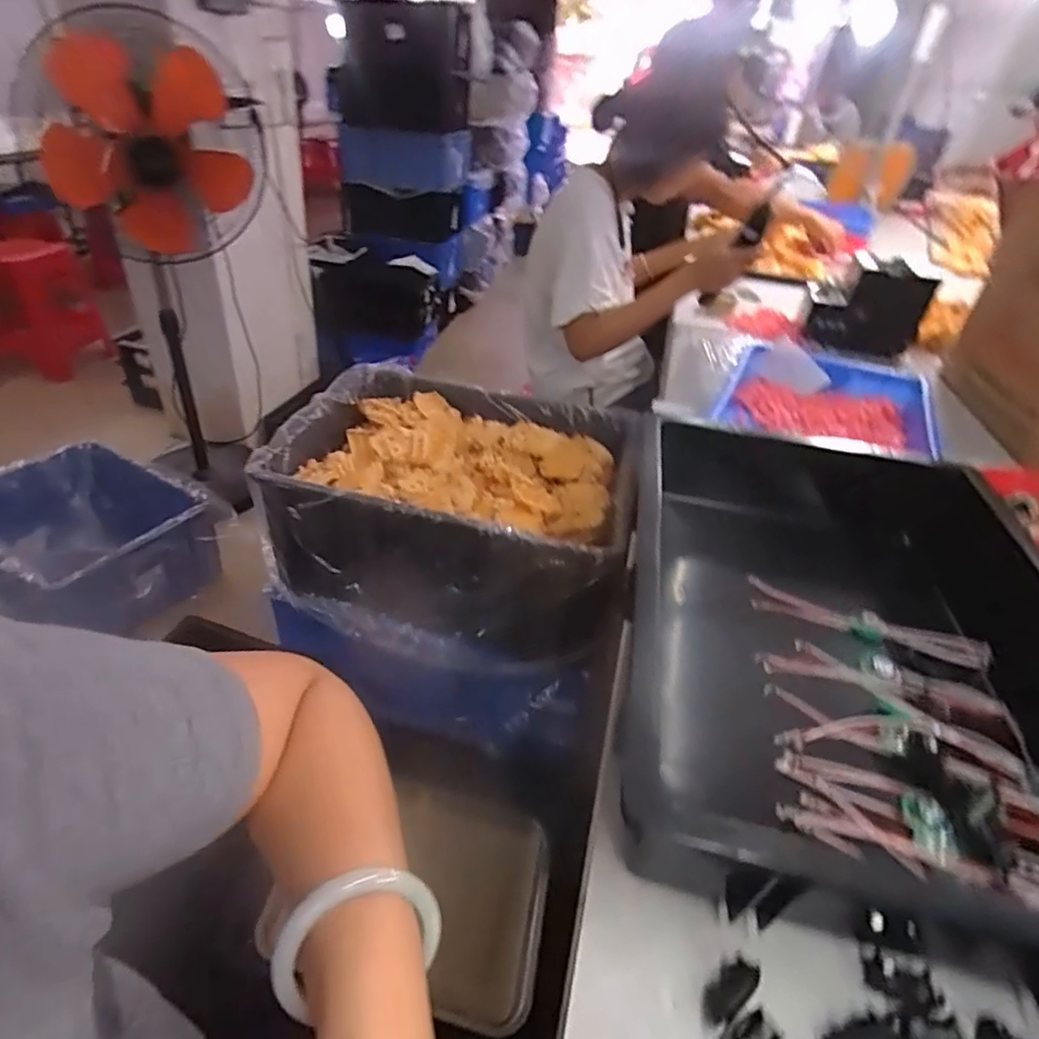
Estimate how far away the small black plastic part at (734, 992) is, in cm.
30.0
